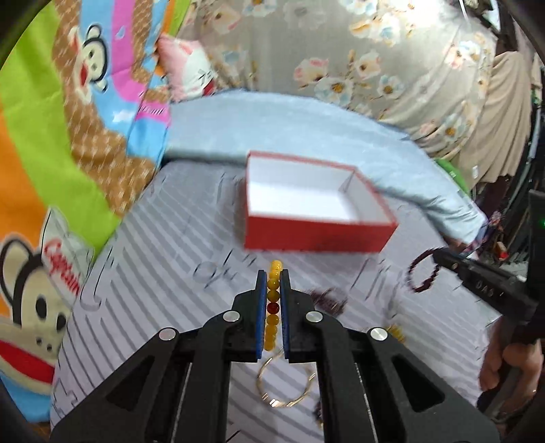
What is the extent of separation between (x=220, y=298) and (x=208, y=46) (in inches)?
47.74

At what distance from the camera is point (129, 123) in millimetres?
357

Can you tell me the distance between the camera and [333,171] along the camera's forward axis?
0.417 metres

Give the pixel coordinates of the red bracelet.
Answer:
[422, 276]

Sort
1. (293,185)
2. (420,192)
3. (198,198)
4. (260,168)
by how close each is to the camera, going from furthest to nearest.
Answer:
1. (420,192)
2. (293,185)
3. (260,168)
4. (198,198)

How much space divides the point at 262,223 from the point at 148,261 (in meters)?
0.157

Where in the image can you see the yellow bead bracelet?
(272, 306)

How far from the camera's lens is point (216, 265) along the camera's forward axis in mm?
255

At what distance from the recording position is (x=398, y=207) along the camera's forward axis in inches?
18.02

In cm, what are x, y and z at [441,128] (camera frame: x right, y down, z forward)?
(104.8, -57.4, 88.7)

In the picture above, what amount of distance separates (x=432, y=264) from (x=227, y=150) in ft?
1.616

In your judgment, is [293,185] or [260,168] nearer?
[260,168]

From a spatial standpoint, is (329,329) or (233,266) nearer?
(329,329)

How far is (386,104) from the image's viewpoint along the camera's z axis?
991 mm

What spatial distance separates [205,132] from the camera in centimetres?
48.7

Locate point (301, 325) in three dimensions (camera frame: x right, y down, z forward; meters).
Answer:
(0.011, 0.039, 0.071)

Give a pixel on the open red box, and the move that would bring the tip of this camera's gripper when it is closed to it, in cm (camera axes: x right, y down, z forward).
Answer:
(316, 235), offset (5.9, -1.7, 14.3)

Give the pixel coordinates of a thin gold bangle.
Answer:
(284, 386)

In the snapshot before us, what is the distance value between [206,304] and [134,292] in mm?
91

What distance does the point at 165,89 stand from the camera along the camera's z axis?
1.895ft

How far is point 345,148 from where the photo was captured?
0.593 metres
